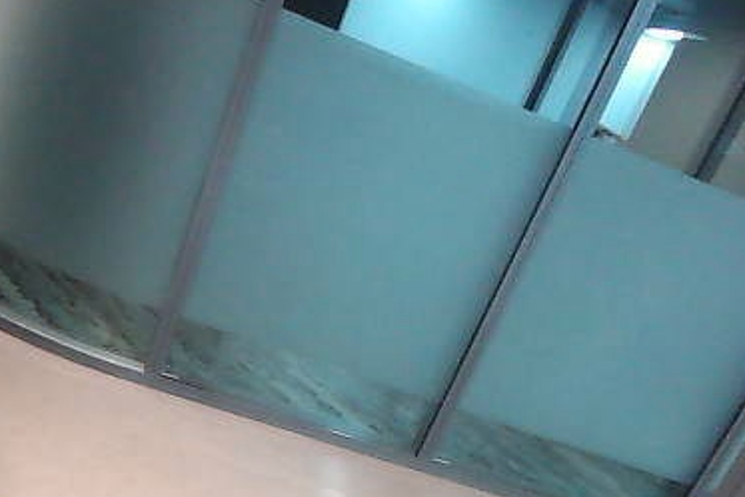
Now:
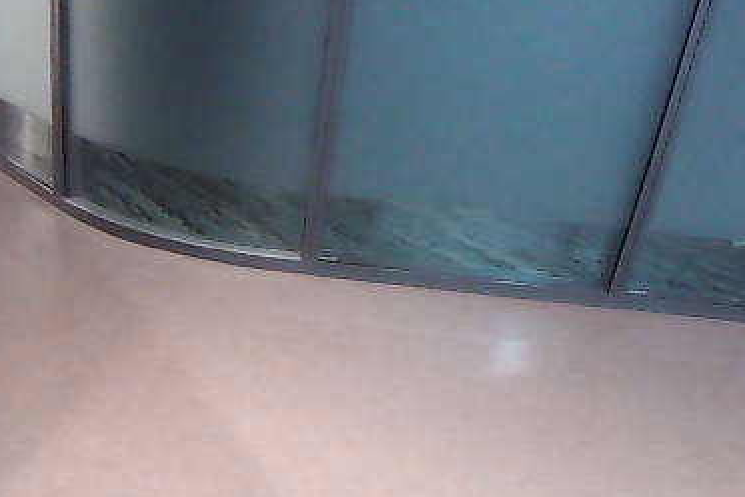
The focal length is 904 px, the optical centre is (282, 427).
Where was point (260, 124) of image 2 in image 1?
[128, 237]
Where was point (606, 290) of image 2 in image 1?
[415, 454]
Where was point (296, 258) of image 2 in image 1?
[140, 369]
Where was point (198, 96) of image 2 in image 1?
[73, 198]
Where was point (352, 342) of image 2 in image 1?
[176, 463]
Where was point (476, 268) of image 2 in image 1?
[306, 408]
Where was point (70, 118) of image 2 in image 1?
out of view
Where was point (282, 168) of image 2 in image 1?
[142, 281]
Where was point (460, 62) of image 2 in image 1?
[321, 227]
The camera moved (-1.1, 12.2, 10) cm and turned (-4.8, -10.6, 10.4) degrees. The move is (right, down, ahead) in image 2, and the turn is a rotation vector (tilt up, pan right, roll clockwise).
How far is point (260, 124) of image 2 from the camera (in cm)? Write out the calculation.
Match in image 1: (128, 237)
Lens distortion: small
Without the rotation = (128, 237) rotated by (4.8, 10.6, -10.4) degrees = (256, 177)
Parallax in y = 177 − 124 = 53 px
Pixels from centre = 177 − 427 = -250 px
Depth = (focal length × move down − pixels from centre × move ahead) / parallax = (904 × 12.2 − (-250) × 10) / 53 = (11028.8 − (-2500)) / 53 = 13528.8 / 53 = 255.3 cm
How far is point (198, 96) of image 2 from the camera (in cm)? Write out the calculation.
Match in image 1: (73, 198)
Lens distortion: small
Without the rotation = (73, 198) rotated by (4.8, 10.6, -10.4) degrees = (196, 150)
Parallax in y = 150 − 96 = 54 px
Pixels from centre = 150 − 427 = -277 px
Depth = (focal length × move down − pixels from centre × move ahead) / parallax = (904 × 12.2 − (-277) × 10) / 54 = (11028.8 − (-2770)) / 54 = 13798.8 / 54 = 255.5 cm
